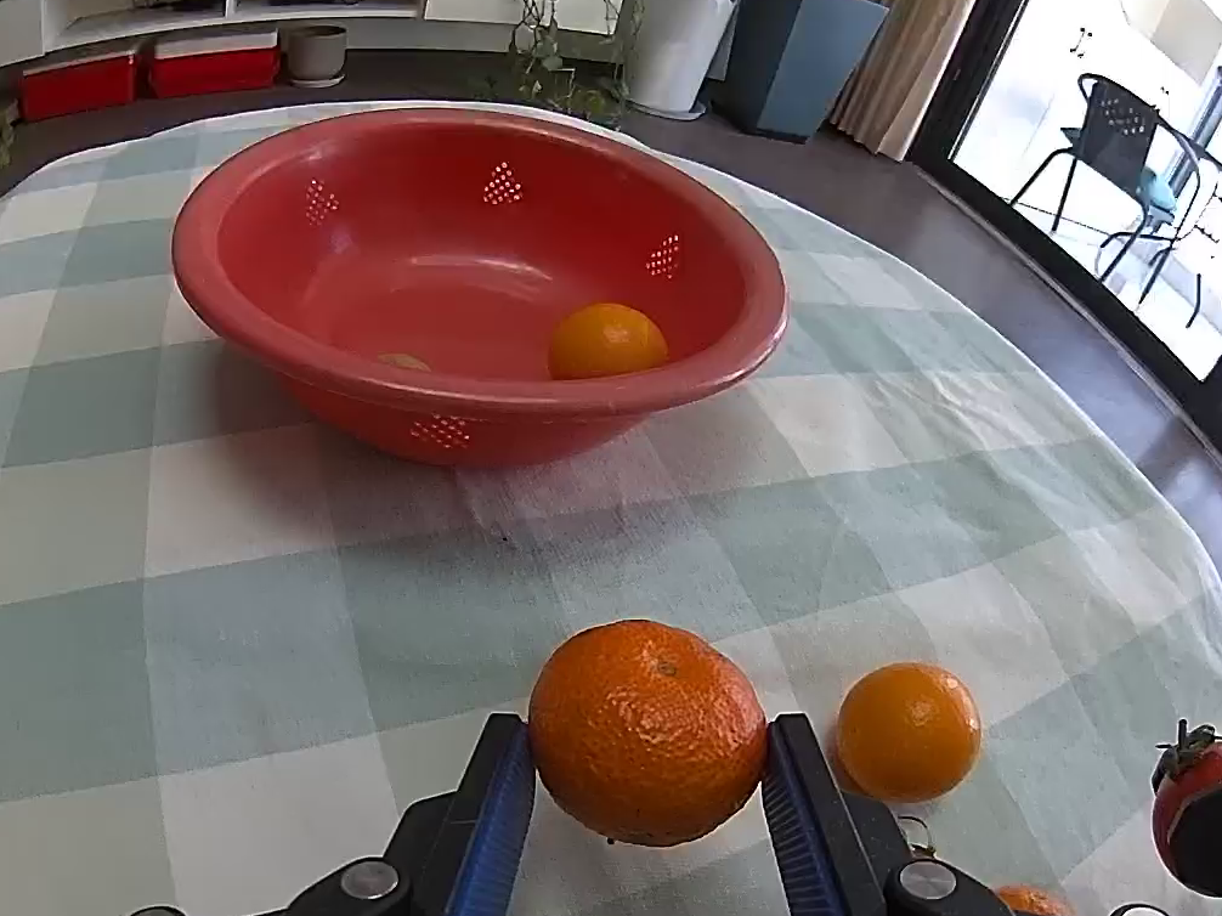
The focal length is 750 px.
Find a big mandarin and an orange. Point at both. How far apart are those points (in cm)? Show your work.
Big mandarin: at (598, 340), depth ≈ 22.5 cm
Orange: at (645, 724), depth ≈ 10.7 cm
Difference in the image plane ≈ 9.0 cm
Depth difference = 22.5 − 10.7 = 11.8 cm
Distance = √(difference in the image plane² + depth difference²) = √(9.0² + 11.8²) = 14.8 cm
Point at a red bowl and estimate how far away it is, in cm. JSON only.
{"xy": [436, 236], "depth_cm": 28.3}
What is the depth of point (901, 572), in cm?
24.1
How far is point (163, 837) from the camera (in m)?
0.13
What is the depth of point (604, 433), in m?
0.21
